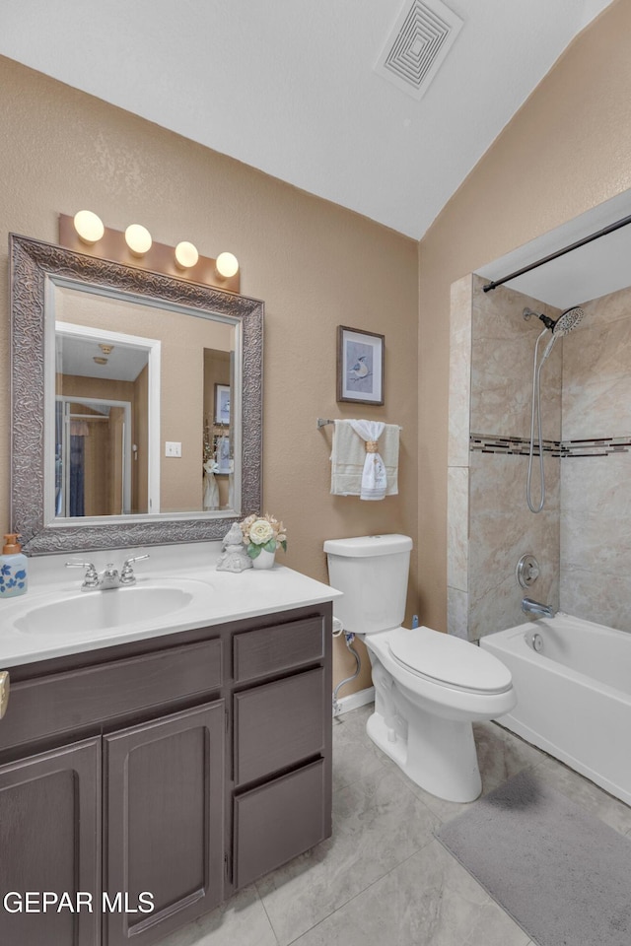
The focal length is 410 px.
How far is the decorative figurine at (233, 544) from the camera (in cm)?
148.5
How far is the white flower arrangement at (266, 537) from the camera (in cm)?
148.7
